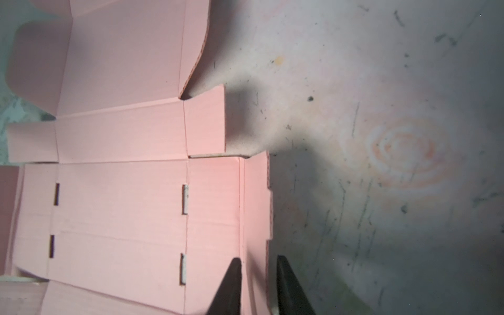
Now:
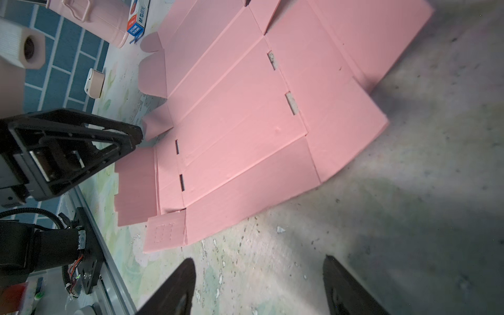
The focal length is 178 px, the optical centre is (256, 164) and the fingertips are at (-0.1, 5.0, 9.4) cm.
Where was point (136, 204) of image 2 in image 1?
out of view
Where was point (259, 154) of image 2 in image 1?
[137, 295]
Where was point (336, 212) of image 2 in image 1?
out of view
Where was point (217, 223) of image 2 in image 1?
out of view
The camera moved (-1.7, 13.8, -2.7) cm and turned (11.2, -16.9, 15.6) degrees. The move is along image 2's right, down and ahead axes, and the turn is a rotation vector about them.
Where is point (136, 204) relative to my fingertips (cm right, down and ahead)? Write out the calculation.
Same point in image 1: out of view, so can't triangulate
Depth by eye ≈ 21.3 cm
Right of the camera ≈ -14.3 cm
Down from the camera ≈ 4.5 cm
From the fingertips = (right, down, depth) − fingertips = (-14.3, 4.5, 21.3) − (-0.1, 5.0, 9.4) = (-14.2, -0.5, 11.9) cm
Would the fingertips close on that exact spot? no
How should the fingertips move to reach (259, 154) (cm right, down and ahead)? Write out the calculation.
Same point in image 1: (137, 295)
Lens distortion: small
Without the rotation = (137, 295) rotated by (-11.2, 16.9, -15.6) degrees = (231, 360)
Shift in y = 360 − 154 = 206 px
Pixels from centre = 360 − 164 = 196 px
Depth = (focal length × move down − pixels from centre × move ahead) ÷ shift = (178 × 13.8 − 196 × (-2.7)) ÷ 206 = (2456.4 − (-529.2)) ÷ 206 = 2985.6 ÷ 206 = 14.5 cm
Right of the camera = (x − centre x) × depth ÷ focal length = (259 − 256) × 14.5 ÷ 178 = 0.2 cm
Down from the camera = (y − centre y) × depth ÷ focal length = (154 − 164) × 14.5 ÷ 178 = -0.8 cm
From the fingertips = (right, down, depth) − fingertips = (0.2, -0.8, 14.5) − (-0.1, 5.0, 9.4) = (0.3, -5.8, 5.1) cm
Would the fingertips close on that exact spot? no
